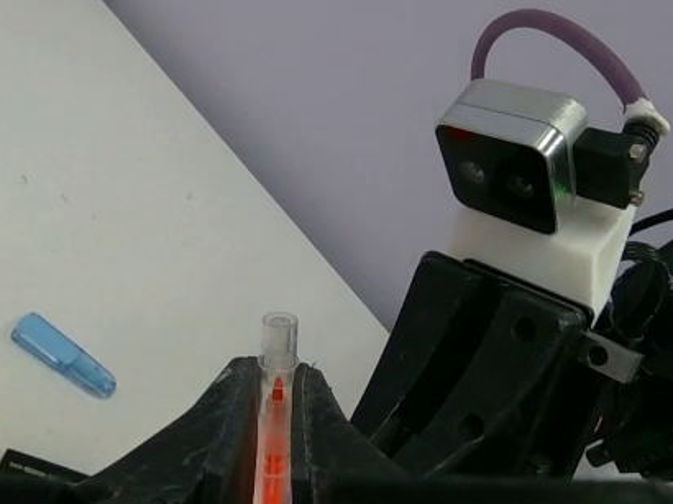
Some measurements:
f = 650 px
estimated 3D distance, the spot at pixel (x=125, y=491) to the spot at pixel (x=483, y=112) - 16.6 cm.
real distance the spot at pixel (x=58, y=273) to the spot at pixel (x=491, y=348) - 42.0 cm.
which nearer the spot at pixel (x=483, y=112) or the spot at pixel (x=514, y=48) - The spot at pixel (x=483, y=112).
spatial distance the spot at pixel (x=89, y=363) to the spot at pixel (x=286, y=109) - 44.0 cm.
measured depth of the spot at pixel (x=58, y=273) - 51.6 cm.
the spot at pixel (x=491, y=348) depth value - 19.9 cm.
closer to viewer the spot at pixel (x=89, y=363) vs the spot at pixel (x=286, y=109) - The spot at pixel (x=89, y=363).
